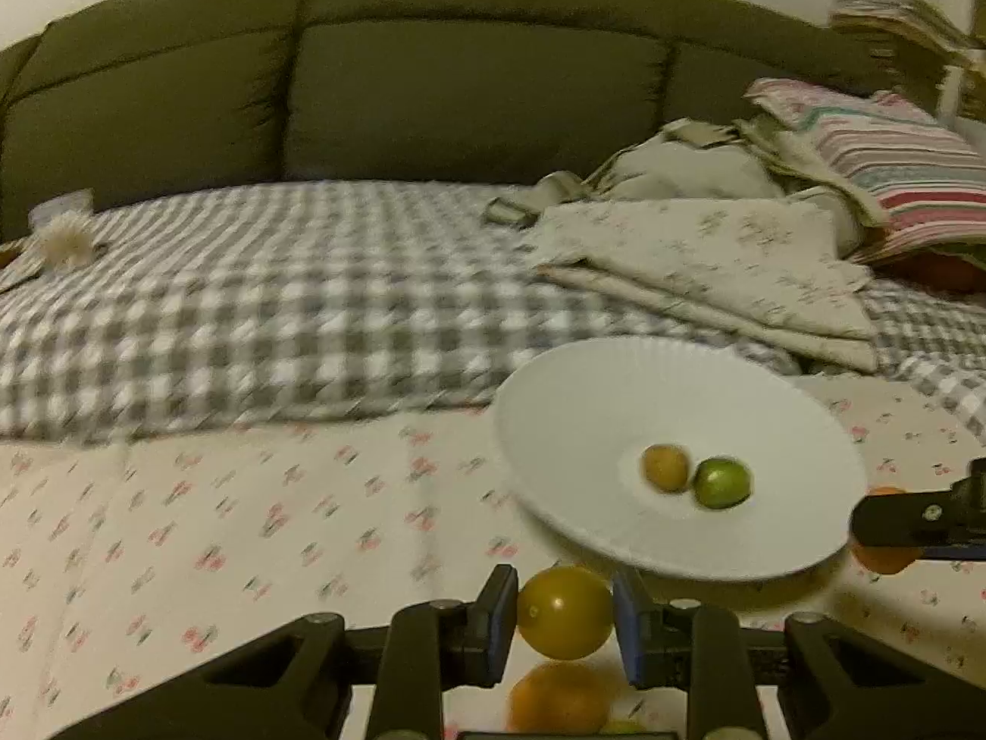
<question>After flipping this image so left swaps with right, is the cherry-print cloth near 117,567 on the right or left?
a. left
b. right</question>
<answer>b. right</answer>
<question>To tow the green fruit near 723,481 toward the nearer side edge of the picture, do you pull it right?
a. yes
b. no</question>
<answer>a. yes</answer>
